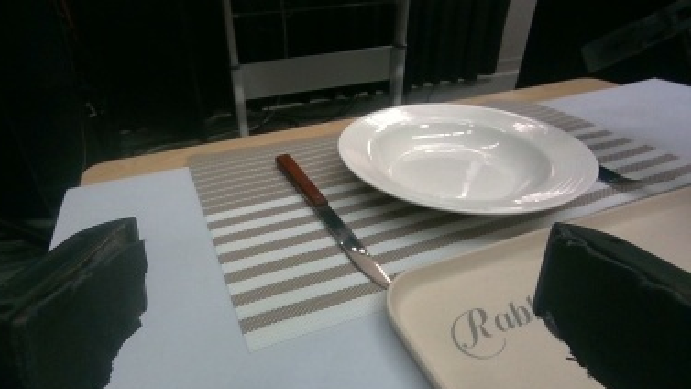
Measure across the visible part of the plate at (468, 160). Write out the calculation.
Physical span ≈ 20.7 cm
Opposite edges: (338, 143), (596, 175)
Span in pixels = sqrt((596 - 338)^2 + (175 - 143)^2) = 260 px
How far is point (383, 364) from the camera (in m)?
0.218
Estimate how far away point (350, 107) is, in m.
2.256
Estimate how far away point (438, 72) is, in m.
2.433
